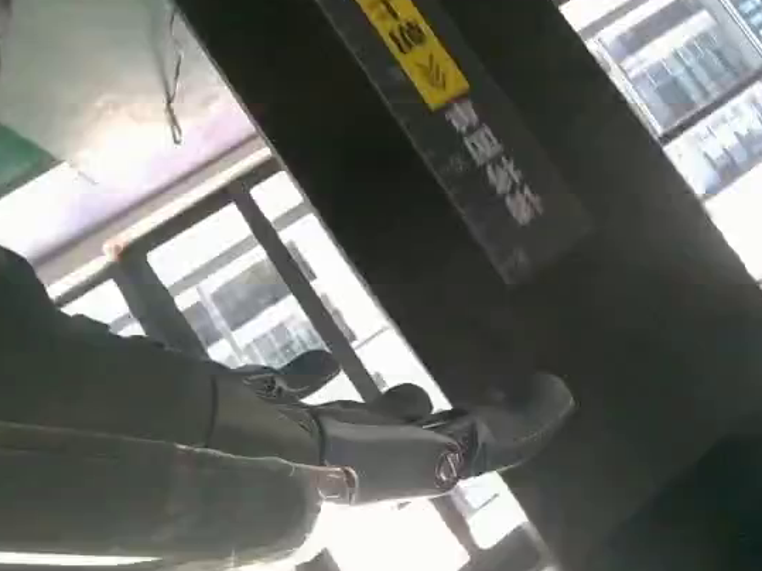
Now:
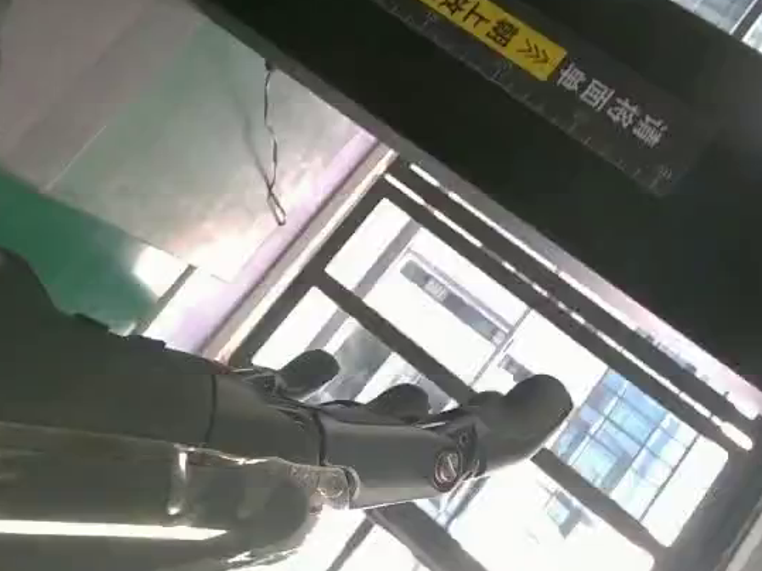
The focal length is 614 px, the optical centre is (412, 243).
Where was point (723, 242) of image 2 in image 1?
[550, 352]
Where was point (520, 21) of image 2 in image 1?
[432, 32]
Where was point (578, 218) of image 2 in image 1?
[410, 275]
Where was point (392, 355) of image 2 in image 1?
[288, 295]
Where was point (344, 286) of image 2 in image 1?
[263, 212]
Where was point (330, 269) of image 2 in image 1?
[255, 191]
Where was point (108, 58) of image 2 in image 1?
out of view
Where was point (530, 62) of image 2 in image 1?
[425, 83]
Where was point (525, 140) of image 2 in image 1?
[385, 168]
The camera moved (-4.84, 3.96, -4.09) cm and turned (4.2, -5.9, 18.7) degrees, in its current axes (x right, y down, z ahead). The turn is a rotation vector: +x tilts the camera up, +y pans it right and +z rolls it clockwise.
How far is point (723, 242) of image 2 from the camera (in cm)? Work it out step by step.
Same point in image 1: (550, 352)
Lens distortion: small
Without the rotation = (550, 352) rotated by (-4.2, 5.9, -18.7) degrees = (656, 339)
Parallax in y = 339 − 242 = 97 px
Pixels from centre = 339 − 243 = 96 px
Depth = (focal length × move down − pixels from centre × move ahead) / parallax = (614 × 3.96 − 96 × (-4.09)) / 97 = (2431.44 − (-392.64)) / 97 = 2824.08 / 97 = 29.1 cm
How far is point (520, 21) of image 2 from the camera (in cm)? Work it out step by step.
Same point in image 1: (432, 32)
Lens distortion: small
Without the rotation = (432, 32) rotated by (-4.2, 5.9, -18.7) degrees = (433, 74)
Parallax in x = 433 − 520 = -87 px
Pixels from centre = 433 − 412 = 21 px
Depth = (focal length × move right − pixels from centre × move ahead) / parallax = (614 × (-4.84) − 21 × (-4.09)) / (-87) = (-2971.76 − (-85.89)) / (-87) = -2885.87 / (-87) = 33.2 cm
